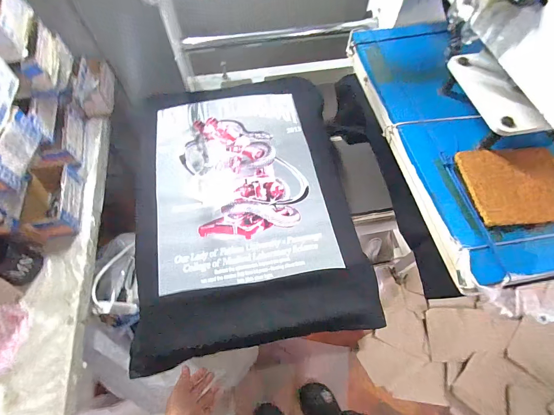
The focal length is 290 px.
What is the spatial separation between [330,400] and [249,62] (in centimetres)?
130.7

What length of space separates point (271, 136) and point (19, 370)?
2.283 feet

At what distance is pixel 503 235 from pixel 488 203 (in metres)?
0.052

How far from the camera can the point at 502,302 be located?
130.2 cm

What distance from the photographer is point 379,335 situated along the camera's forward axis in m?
1.296

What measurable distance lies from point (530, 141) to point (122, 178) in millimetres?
1055

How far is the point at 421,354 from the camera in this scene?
127.8 centimetres

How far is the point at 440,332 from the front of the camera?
130.1cm

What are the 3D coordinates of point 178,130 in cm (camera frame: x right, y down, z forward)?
(-22.7, -17.7, 67.0)

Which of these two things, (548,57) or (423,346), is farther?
(423,346)

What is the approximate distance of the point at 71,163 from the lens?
740mm

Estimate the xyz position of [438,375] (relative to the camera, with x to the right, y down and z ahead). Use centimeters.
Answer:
(69.6, 72.5, 124.9)

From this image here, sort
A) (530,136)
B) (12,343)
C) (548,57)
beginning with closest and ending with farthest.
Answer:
1. (548,57)
2. (530,136)
3. (12,343)

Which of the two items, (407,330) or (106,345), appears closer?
(106,345)

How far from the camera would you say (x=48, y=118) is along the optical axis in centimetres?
72.4

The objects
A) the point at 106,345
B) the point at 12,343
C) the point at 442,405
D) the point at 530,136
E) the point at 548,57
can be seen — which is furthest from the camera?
the point at 442,405

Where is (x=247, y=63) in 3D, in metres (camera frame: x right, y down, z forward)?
(-0.092, -0.460, 0.924)

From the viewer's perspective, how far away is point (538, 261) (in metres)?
0.419

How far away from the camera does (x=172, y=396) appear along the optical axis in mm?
548

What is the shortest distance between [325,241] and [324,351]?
930mm

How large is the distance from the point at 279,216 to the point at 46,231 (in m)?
0.538

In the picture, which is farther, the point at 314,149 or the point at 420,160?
the point at 314,149

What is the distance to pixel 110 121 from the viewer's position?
35.19 inches
